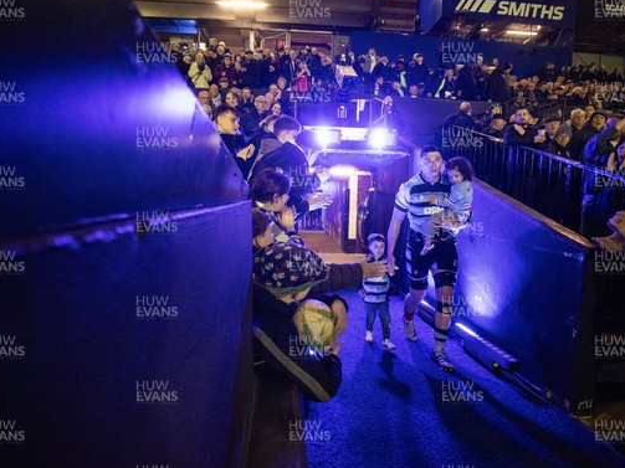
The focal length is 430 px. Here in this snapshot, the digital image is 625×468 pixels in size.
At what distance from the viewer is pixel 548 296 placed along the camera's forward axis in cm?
410

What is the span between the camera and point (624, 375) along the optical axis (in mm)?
4319

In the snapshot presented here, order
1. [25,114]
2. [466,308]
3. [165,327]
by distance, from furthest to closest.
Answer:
[466,308]
[165,327]
[25,114]

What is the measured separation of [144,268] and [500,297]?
15.8 feet

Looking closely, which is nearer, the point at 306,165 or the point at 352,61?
the point at 306,165

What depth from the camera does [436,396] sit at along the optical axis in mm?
4179

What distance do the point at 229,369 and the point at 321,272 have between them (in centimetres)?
116

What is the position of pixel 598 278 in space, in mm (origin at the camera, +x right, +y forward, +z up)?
(2462, 3706, -385)

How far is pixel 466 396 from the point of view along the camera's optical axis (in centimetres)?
417

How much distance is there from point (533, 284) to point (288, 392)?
9.03ft

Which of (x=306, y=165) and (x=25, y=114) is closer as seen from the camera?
(x=25, y=114)

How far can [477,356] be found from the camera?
4964 mm

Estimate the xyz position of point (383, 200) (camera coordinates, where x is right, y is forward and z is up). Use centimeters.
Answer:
(121, 739, 57)

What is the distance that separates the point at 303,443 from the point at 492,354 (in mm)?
2851

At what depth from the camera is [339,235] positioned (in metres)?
9.96

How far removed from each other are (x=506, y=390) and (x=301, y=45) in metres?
20.3

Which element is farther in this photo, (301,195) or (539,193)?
(539,193)

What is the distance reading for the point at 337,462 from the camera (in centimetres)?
326

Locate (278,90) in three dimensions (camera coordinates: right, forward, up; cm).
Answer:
(-81, 1050, 348)

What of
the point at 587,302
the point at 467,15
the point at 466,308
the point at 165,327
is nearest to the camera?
the point at 165,327

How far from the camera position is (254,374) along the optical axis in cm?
315

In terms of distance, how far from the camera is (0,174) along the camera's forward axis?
512mm

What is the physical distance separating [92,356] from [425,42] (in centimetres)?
2003
